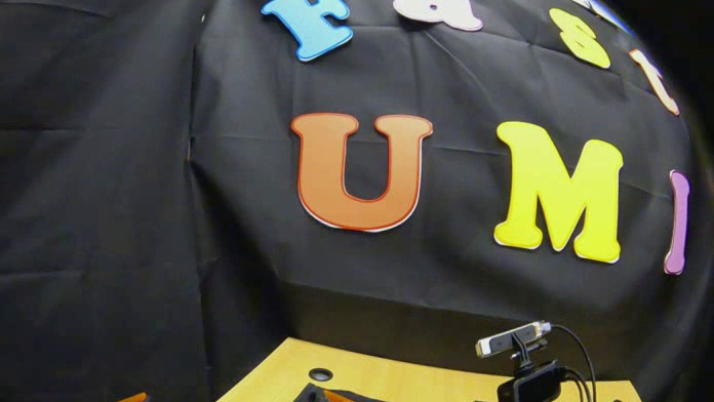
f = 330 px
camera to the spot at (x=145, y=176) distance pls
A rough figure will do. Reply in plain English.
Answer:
Looking through the camera, the spot at (x=145, y=176) is about 62 cm away.
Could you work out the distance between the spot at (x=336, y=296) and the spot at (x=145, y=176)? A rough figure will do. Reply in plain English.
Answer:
Measured in 3D, the distance from the spot at (x=336, y=296) to the spot at (x=145, y=176) is 53 cm.
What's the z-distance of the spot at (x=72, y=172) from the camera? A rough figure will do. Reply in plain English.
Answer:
The estimated depth of the spot at (x=72, y=172) from the camera is 47 cm.
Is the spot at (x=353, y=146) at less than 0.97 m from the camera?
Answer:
Yes
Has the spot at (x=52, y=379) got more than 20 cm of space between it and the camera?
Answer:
Yes
